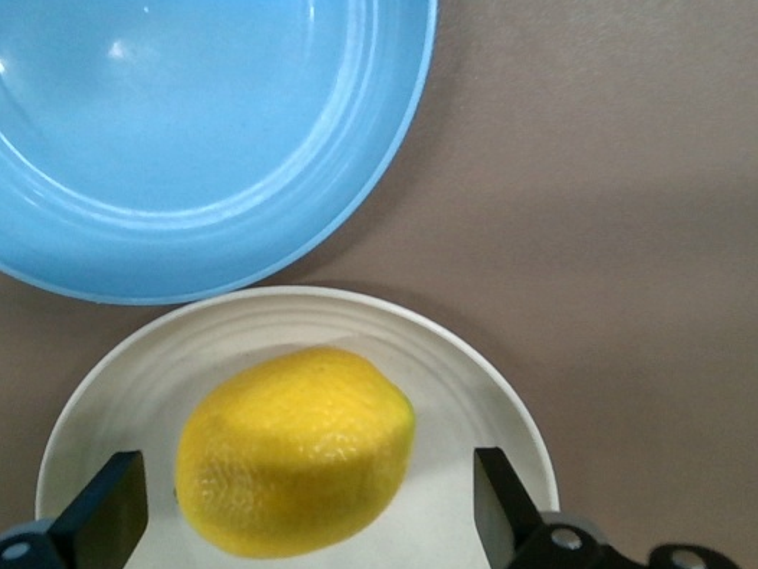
In the image, the yellow lemon is, relative to the beige plate @ [461, 368], on the left.
Gripper direction (vertical, image) to get closer to the beige plate @ [461, 368]: up.
